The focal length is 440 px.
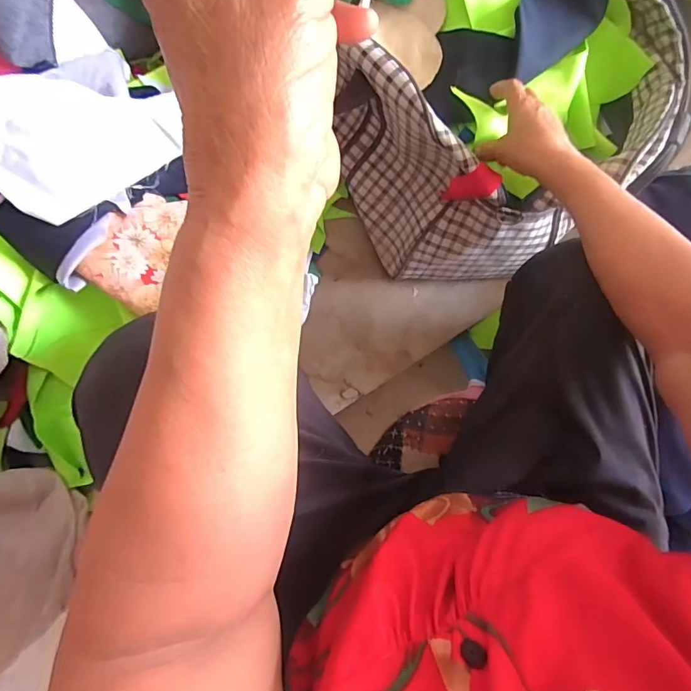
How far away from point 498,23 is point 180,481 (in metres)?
0.550

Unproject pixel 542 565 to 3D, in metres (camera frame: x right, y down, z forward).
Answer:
(0.104, 0.114, 0.224)

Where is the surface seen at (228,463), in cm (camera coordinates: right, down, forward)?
(-4.4, 4.5, 18.4)

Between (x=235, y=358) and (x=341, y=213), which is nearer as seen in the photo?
(x=235, y=358)

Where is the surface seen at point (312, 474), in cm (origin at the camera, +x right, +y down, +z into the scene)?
(-1.7, 8.0, 29.1)

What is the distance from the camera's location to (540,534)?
0.249 meters

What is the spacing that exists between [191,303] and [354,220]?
51.1cm

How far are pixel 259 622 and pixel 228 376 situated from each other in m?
0.135

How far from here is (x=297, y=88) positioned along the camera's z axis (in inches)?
5.08

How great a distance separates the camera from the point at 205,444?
6.99 inches

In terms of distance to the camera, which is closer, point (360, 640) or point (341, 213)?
point (360, 640)

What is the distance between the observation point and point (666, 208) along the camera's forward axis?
1.894 ft

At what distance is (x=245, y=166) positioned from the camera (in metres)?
0.135

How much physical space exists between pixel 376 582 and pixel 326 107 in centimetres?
22.4

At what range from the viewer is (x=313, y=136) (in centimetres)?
14.0

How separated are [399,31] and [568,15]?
194mm

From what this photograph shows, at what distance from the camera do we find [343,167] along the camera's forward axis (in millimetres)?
586

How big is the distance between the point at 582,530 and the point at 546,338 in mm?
177

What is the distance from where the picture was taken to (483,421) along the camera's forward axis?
1.286 feet

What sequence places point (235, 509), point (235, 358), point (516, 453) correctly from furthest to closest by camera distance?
point (516, 453), point (235, 509), point (235, 358)

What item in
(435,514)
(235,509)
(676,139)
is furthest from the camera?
(676,139)

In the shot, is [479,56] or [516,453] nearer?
[516,453]

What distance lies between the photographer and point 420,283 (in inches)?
25.85
